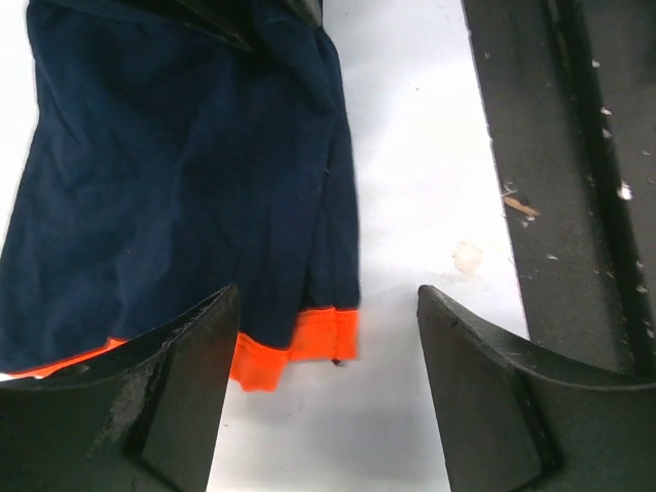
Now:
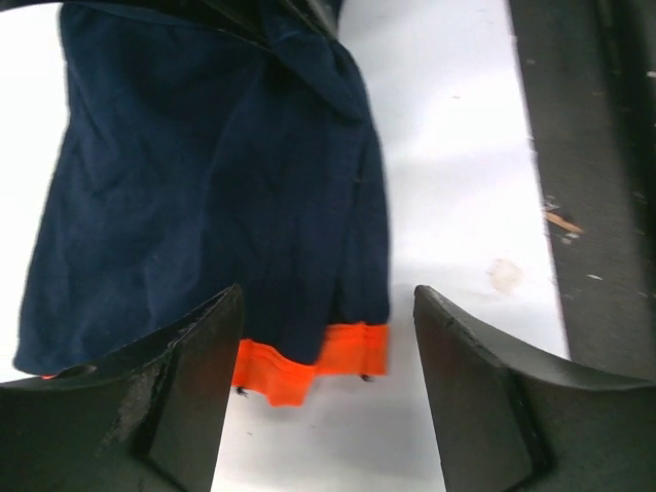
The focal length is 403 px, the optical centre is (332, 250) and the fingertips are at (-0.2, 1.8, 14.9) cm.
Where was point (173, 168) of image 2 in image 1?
[144, 162]
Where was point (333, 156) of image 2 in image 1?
[303, 148]
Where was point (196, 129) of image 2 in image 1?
[169, 124]
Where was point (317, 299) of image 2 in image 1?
[288, 286]
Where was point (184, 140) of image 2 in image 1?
[156, 135]
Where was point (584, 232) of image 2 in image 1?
[540, 214]
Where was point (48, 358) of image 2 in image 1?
[19, 355]
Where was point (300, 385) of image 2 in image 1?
[273, 370]
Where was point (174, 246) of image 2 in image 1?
[146, 239]
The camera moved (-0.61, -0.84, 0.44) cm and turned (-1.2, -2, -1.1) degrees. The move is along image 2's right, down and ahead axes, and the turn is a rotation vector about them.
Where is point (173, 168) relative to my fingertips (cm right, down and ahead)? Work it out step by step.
Same point in image 1: (144, 162)
Lens distortion: small
Without the rotation = (144, 162) rotated by (1.2, 2, 1.1) degrees = (162, 151)
Shift in y = 151 − 168 = -17 px
Pixels from centre = 151 − 250 = -99 px
Depth = (focal length × move down − pixels from centre × move ahead) / shift = (403 × (-0.84) − (-99) × 0.44) / (-17) = (-338.52 − (-43.56)) / (-17) = -294.96 / (-17) = 17.4 cm
Right of the camera = (x − centre x) × depth / focal length = (173 − 332) × 17.4 / 403 = -6.9 cm
Down from the camera = (y − centre y) × depth / focal length = (168 − 250) × 17.4 / 403 = -3.5 cm
From the fingertips = (right, down, depth) − fingertips = (-6.9, -3.5, 17.4) − (-0.2, 1.8, 14.9) = (-6.7, -5.3, 2.5) cm
Between the fingers? no
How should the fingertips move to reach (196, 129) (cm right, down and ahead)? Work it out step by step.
Same point in image 1: (169, 124)
Lens distortion: small
Without the rotation = (169, 124) rotated by (1.2, 2, 1.1) degrees = (187, 113)
Shift in y = 113 − 129 = -16 px
Pixels from centre = 113 − 250 = -137 px
Depth = (focal length × move down − pixels from centre × move ahead) / shift = (403 × (-0.84) − (-137) × 0.44) / (-16) = (-338.52 − (-60.28)) / (-16) = -278.24 / (-16) = 17.4 cm
Right of the camera = (x − centre x) × depth / focal length = (196 − 332) × 17.4 / 403 = -5.9 cm
Down from the camera = (y − centre y) × depth / focal length = (129 − 250) × 17.4 / 403 = -5.2 cm
From the fingertips = (right, down, depth) − fingertips = (-5.9, -5.2, 17.4) − (-0.2, 1.8, 14.9) = (-5.7, -7.0, 2.5) cm
Between the fingers? no
